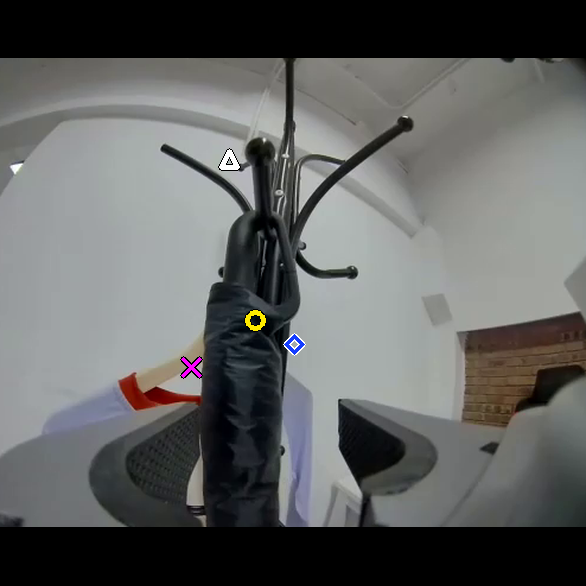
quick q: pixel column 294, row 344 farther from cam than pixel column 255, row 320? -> Yes
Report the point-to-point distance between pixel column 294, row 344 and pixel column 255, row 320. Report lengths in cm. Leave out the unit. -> 46.2
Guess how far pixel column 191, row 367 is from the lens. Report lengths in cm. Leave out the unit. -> 17.8
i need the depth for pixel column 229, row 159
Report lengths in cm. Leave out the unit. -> 65.7
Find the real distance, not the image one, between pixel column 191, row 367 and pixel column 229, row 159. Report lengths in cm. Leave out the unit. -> 83.5
